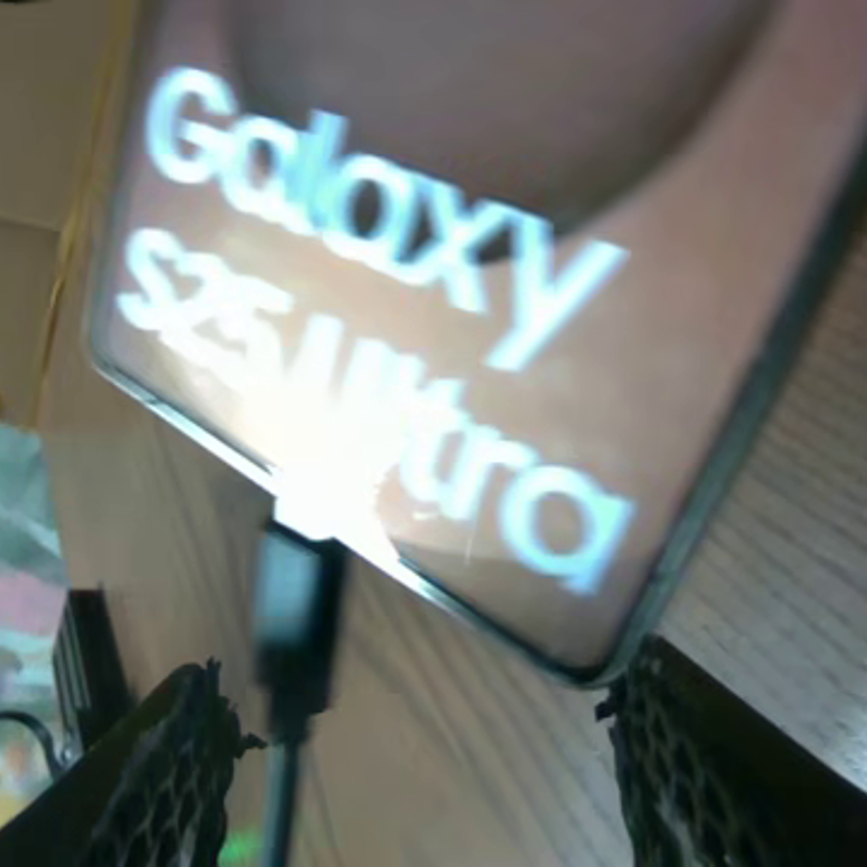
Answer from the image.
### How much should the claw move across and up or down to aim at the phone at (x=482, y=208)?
Right: 8 mm, then up: 61 mm

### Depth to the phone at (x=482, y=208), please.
66 mm

